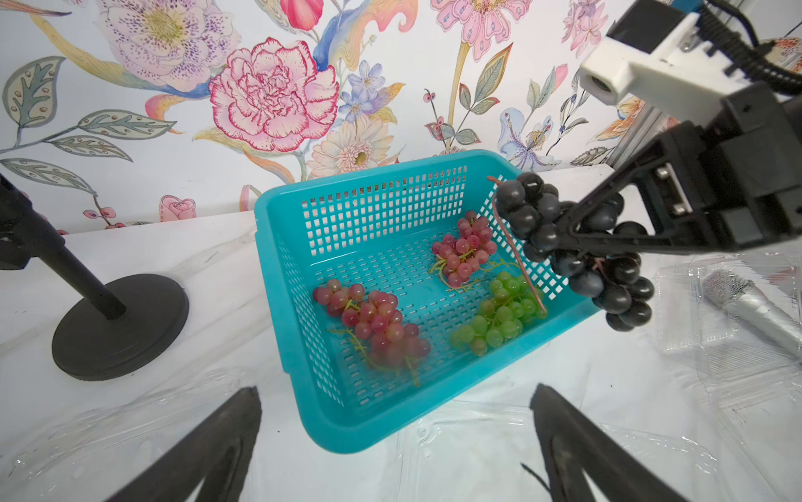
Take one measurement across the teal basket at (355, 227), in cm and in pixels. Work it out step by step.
True size ≈ 24.8 cm
Opposite edges: (342, 175), (463, 391)
Apparent size = √((463 - 342)² + (391 - 175)²) = 248 px
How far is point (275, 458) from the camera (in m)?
0.244
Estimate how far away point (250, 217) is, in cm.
42.8
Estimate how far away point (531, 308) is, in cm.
33.3
